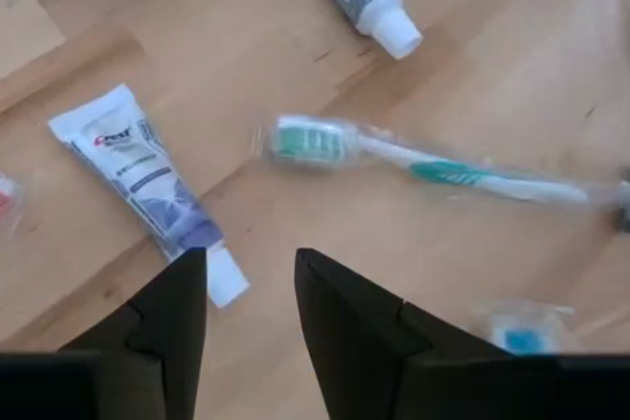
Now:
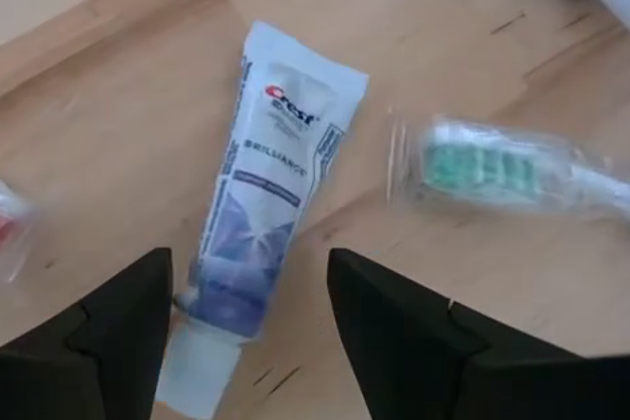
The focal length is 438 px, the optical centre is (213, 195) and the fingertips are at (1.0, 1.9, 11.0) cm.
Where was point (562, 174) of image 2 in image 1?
[354, 142]
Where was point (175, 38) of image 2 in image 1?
[108, 74]
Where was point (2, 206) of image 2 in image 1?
out of view
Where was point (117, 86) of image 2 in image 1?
[70, 108]
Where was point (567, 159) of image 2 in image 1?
[356, 132]
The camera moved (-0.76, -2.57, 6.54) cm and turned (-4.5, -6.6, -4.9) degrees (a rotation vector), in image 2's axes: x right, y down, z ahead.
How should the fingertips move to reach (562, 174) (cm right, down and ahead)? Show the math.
Same point in image 1: (354, 142)
Lens distortion: small
Corrected for the turn = (354, 142) rotated by (4.5, 6.6, 4.9) degrees = (420, 119)
Disparity in x = 420 - 562 = -142 px
Pixels from centre = 420 - 213 = 207 px
Depth = (focal length * move right - pixels from centre * move ahead) / disparity = (438 * (-0.76) - 207 * 6.54) / (-142) = (-332.88 - 1353.78) / (-142) = -1686.66 / (-142) = 11.9 cm
Right of the camera = (x - centre x) * depth / focal length = (562 - 213) * 11.9 / 438 = 9.5 cm
Down from the camera = (y - centre y) * depth / focal length = (174 - 195) * 11.9 / 438 = -0.6 cm
From the fingertips = (right, down, depth) - fingertips = (9.5, -0.6, 11.9) - (1.0, 1.9, 11.0) = (8.5, -2.5, 0.9) cm
Would the fingertips close on that exact spot? no
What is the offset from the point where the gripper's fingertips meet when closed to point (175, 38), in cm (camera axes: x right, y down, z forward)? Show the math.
Same point in image 1: (108, 74)
Lens distortion: small
Corrected for the turn = (108, 74) rotated by (4.5, 6.6, 4.9) degrees = (170, 32)
Disparity in y = 32 - 38 = -6 px, too small to triangulate
Depth: about 13.0 cm
Right of the camera = (x - centre x) * depth / focal length = (175 - 213) * 13.0 / 438 = -1.1 cm
Down from the camera = (y - centre y) * depth / focal length = (38 - 195) * 13.0 / 438 = -4.7 cm
From the fingertips = (right, down, depth) - fingertips = (-1.1, -4.7, 13.0) - (1.0, 1.9, 11.0) = (-2.1, -6.6, 2.0) cm
Would the fingertips close on that exact spot? no
